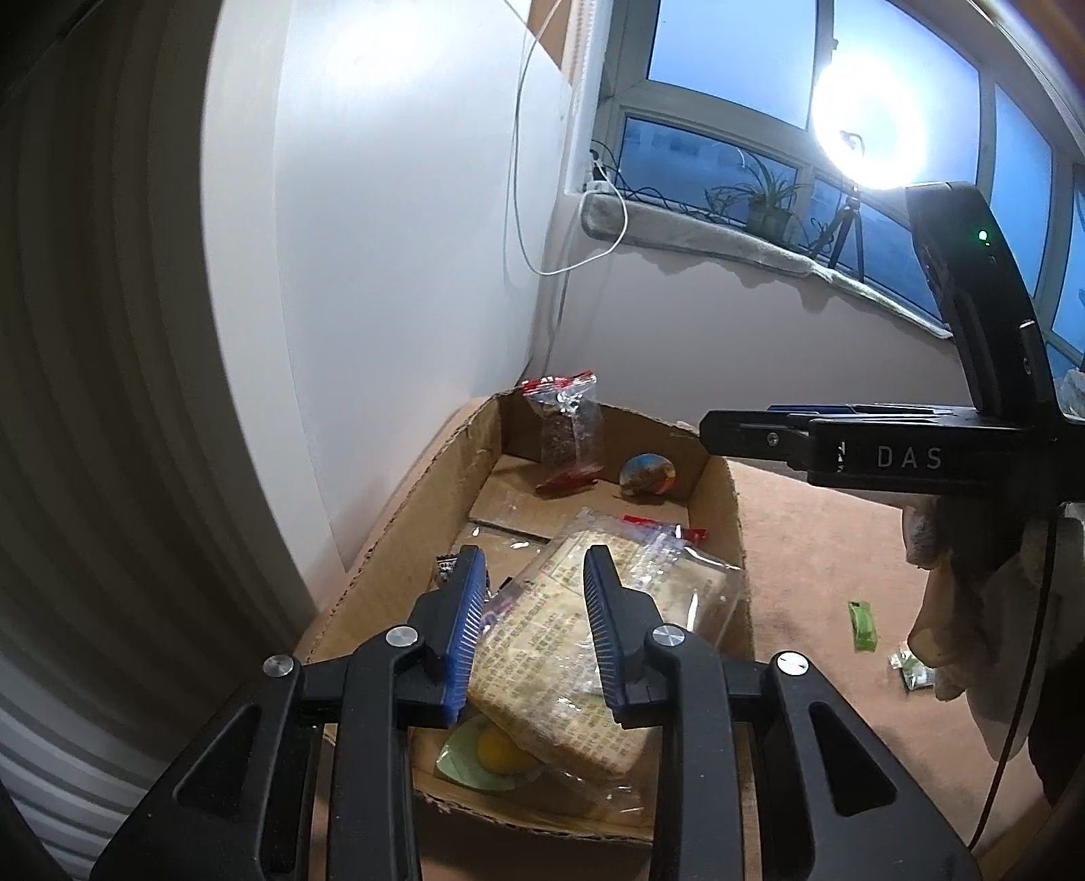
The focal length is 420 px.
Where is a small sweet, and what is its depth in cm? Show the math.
Position in the image: (645, 475)
Endpoints: (619, 475), (676, 473)
Apparent span = √((676 − 619)² + (475 − 473)²) = 57 px
True span ≈ 4.2 cm
Distance = focal length × true span ÷ apparent span = 420 × 4.2 ÷ 57 = 30.9 cm
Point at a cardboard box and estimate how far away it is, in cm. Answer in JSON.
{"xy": [472, 493], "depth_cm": 27.9}
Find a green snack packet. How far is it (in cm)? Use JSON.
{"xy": [864, 638], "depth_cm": 21.3}
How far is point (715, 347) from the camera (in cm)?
70.6
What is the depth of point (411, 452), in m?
0.320
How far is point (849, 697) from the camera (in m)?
0.179
